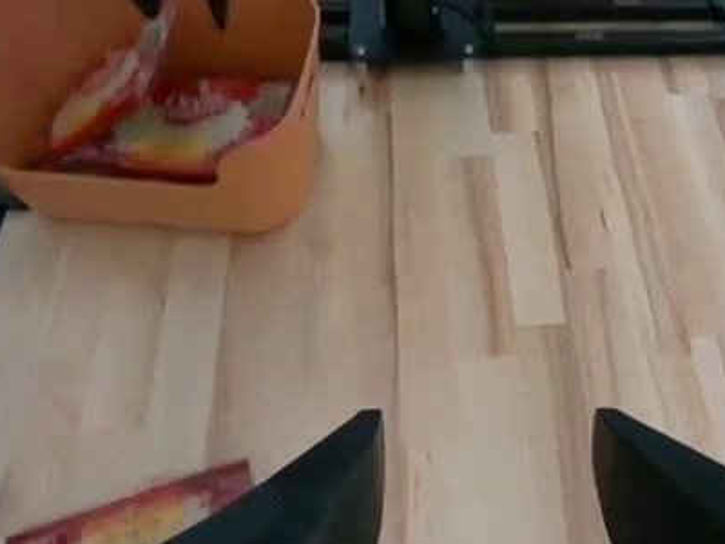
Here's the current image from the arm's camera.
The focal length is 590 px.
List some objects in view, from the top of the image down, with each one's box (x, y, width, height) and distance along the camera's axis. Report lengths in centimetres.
red snack packet: [44, 9, 128, 151]; 48.9 cm
red snack packet: [63, 80, 229, 101]; 47.0 cm

